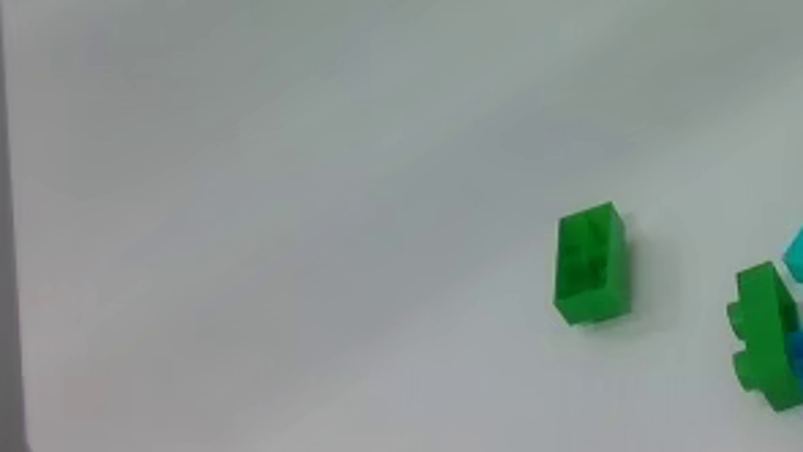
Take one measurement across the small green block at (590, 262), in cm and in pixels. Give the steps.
Real size ≈ 1.9 cm
Edge pixels: (556, 262), (627, 262)
Size in pixels = 627 - 556 = 71 px
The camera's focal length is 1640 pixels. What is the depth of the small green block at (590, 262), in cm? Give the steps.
Depth = focal length × real size / size in pixels = 1640 × 1.9 / 71 = 43.9 cm
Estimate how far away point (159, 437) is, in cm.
47.5
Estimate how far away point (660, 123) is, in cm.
47.8
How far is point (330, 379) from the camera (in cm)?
45.8
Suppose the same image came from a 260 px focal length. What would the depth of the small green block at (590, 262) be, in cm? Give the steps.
Depth = focal length × real size / size in pixels = 260 × 1.9 / 71 = 7.0 cm
